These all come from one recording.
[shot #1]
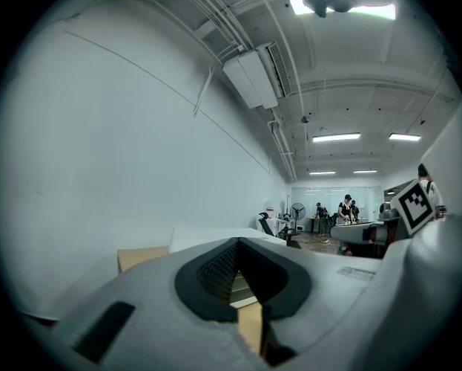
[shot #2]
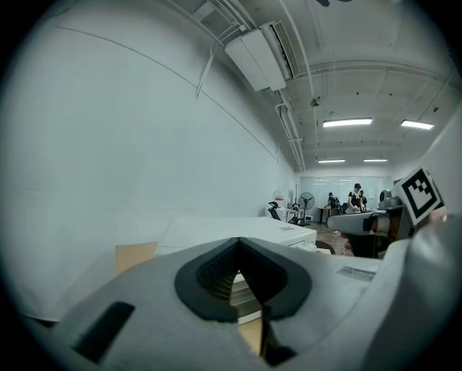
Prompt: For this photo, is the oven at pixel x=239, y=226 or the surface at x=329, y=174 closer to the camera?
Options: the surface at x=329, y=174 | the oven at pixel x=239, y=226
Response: the oven at pixel x=239, y=226

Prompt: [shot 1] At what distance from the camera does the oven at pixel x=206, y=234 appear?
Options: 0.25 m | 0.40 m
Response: 0.40 m

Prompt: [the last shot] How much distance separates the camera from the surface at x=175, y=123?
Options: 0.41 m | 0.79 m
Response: 0.79 m

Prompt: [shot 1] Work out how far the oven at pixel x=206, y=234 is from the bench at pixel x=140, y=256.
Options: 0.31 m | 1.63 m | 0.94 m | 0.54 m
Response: 0.54 m

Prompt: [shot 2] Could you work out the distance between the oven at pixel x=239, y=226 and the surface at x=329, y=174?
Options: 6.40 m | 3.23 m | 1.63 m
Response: 6.40 m

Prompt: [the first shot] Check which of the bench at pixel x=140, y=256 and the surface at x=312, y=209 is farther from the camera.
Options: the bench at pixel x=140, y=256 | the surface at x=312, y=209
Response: the surface at x=312, y=209

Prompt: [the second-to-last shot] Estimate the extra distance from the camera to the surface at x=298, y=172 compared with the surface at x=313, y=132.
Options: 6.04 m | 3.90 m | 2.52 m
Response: 2.52 m

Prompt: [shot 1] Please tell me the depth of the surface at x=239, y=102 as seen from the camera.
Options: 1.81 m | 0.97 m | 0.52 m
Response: 1.81 m

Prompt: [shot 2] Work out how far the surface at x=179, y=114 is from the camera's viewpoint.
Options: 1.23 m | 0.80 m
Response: 0.80 m

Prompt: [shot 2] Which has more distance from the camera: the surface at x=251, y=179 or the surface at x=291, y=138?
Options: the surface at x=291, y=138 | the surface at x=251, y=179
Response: the surface at x=291, y=138

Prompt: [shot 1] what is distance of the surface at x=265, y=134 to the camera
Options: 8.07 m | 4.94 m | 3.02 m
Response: 3.02 m

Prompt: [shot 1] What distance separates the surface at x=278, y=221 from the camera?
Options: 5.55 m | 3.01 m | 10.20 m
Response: 3.01 m

